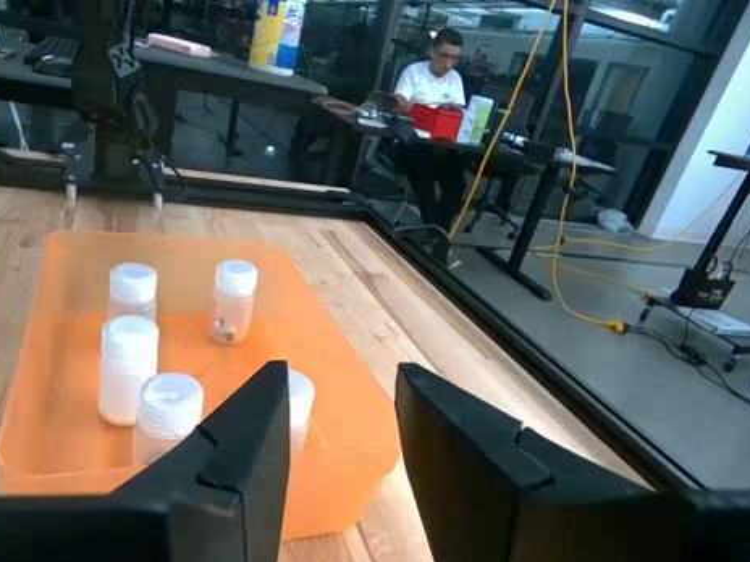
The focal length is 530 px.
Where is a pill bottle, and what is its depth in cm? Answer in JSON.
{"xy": [235, 273], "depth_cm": 40.2}
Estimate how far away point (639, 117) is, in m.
3.78
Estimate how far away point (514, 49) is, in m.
3.34
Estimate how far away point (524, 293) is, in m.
2.96
